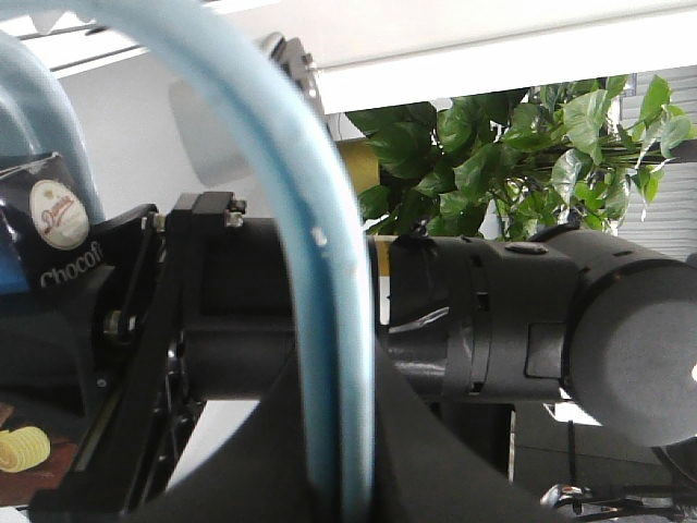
Input: Is the surface at 482,114 nearer the camera than the surface at 332,450 is? True or false?
Output: False
Input: How far is the surface at 477,20 away from the surface at 443,218?
Output: roughly 716 millimeters
Input: is the surface at 477,20 more distant from the lens than the surface at 452,290
True or false?
Output: True
Input: the depth at the surface at 108,229?
Output: 198 millimeters, roughly.
Input: Could you work out the distance between the surface at 482,114 and the surface at 452,290?
Output: That's roughly 1527 millimeters.
Input: Could you tell me how far apart the surface at 39,111 and the surface at 108,229 really are?
Output: 46 millimeters
